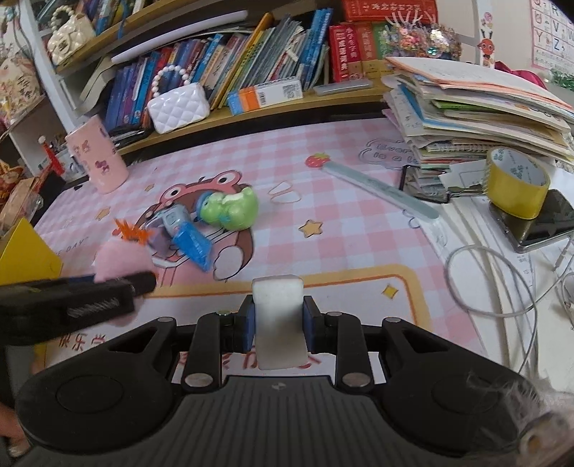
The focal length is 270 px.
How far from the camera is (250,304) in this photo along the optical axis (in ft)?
0.390

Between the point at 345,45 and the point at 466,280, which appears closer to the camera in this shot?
the point at 466,280

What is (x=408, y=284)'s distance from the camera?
221mm

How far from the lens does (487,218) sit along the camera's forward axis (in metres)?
0.233

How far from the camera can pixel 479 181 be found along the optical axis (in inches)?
10.44

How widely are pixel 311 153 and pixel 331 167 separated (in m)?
0.066

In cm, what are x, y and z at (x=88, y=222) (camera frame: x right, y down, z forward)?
(-37.9, -3.3, 44.1)

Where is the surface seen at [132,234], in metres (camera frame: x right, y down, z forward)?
(-0.131, -0.004, 0.217)

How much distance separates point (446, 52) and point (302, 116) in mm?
351

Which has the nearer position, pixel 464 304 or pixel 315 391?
pixel 315 391

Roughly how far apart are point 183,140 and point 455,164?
544 mm

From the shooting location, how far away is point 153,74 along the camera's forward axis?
0.491m

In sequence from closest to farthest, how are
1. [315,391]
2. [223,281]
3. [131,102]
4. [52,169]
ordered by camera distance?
[315,391] → [223,281] → [131,102] → [52,169]

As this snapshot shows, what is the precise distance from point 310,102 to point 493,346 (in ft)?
1.609

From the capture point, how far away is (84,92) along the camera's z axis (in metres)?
0.478

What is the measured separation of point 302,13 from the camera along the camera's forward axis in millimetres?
431

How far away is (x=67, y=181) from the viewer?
691 millimetres

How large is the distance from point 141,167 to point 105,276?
1.495 feet

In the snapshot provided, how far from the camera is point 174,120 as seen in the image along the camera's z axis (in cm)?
51.3

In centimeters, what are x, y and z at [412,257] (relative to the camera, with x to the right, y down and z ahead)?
(13.3, 1.8, 23.9)

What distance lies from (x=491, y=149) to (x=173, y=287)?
41.0 centimetres

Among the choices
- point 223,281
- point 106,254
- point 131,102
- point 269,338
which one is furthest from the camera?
point 131,102
